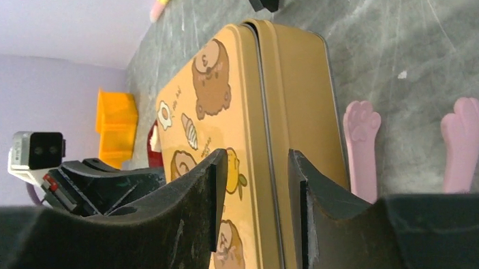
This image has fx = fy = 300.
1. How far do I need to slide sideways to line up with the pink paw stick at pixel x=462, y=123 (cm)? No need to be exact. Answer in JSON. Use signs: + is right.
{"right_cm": 8}
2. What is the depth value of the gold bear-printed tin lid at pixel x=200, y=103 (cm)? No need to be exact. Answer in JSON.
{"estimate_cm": 21}
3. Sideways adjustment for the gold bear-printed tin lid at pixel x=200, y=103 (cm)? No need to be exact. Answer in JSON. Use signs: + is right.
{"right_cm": -4}
